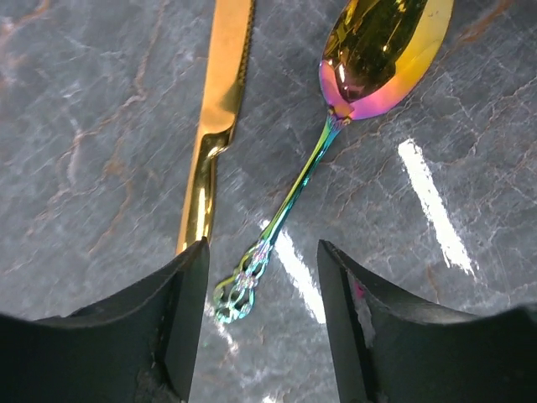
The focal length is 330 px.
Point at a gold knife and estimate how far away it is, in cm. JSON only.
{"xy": [233, 14], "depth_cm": 15.3}
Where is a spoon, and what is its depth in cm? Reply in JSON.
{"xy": [383, 44], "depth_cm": 12.6}
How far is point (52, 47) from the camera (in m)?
0.18
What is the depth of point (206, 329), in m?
0.22
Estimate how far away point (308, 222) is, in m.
0.18
